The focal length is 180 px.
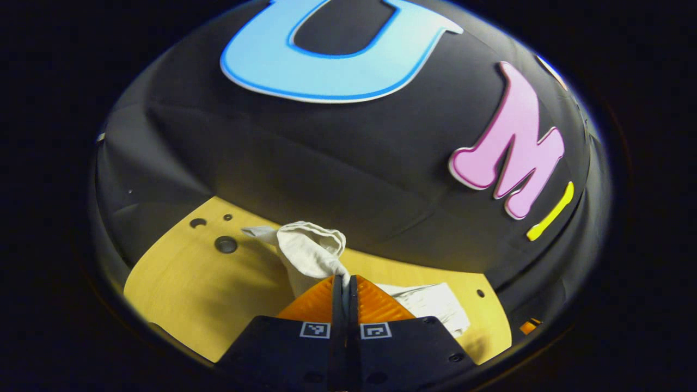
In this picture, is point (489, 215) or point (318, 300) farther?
point (489, 215)

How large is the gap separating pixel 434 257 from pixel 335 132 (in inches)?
17.40

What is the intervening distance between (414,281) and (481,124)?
1.505 feet

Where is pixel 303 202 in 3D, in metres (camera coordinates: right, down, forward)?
(-0.085, 0.008, 0.319)

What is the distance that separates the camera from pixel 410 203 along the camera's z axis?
0.289 meters

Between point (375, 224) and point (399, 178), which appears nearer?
point (399, 178)

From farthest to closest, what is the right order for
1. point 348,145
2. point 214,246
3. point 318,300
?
point 214,246 > point 348,145 > point 318,300

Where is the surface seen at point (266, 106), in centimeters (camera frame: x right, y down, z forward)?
(-11.3, -14.3, 18.7)

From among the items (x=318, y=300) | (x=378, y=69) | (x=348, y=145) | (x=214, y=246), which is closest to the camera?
(x=318, y=300)

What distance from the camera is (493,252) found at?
0.409m

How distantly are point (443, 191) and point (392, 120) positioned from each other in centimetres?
16.0

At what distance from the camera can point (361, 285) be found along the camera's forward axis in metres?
0.113

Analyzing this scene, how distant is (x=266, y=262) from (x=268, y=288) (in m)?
0.067

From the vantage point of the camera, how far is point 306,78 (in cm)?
15.5

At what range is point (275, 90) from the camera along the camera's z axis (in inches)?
6.36

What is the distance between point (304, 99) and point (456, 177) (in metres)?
0.249

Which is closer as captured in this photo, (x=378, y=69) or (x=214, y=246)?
(x=378, y=69)

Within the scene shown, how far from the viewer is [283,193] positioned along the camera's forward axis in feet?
1.007

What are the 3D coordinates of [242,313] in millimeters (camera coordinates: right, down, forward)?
(-175, 214, 185)

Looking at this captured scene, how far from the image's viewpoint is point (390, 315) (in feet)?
0.238

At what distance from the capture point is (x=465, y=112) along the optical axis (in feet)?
0.577

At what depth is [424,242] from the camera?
0.373 metres

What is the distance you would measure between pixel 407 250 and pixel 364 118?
0.360 meters
